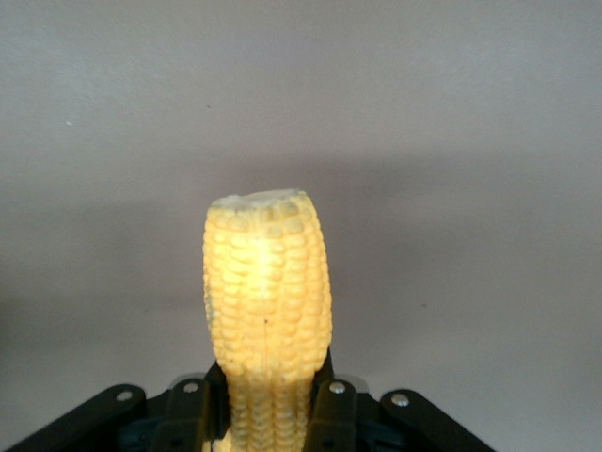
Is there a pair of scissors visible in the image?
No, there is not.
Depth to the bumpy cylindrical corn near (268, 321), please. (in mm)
116
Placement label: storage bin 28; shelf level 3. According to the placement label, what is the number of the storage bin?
The storage bin number is 28.
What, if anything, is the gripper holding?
The gripper is holding a piece of yellow corn on the cob.
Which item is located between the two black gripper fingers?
The corn cob is between the two black gripper fingers.
